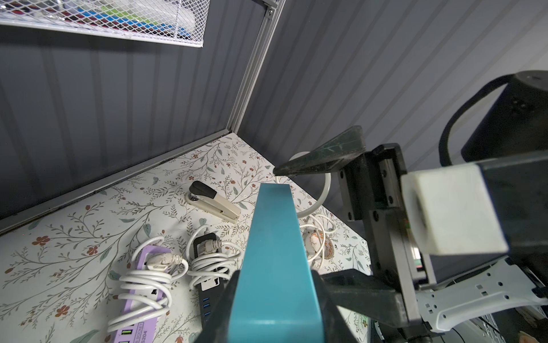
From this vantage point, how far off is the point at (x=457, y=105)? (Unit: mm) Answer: 504 millimetres.
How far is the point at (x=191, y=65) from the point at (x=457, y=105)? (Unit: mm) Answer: 697 millimetres.
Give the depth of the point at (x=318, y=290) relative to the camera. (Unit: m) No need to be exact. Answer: 0.08 metres.
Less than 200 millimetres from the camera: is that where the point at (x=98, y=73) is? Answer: No.
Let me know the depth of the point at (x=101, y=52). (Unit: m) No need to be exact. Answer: 0.32 metres.
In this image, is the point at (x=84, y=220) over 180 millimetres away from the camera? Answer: Yes.
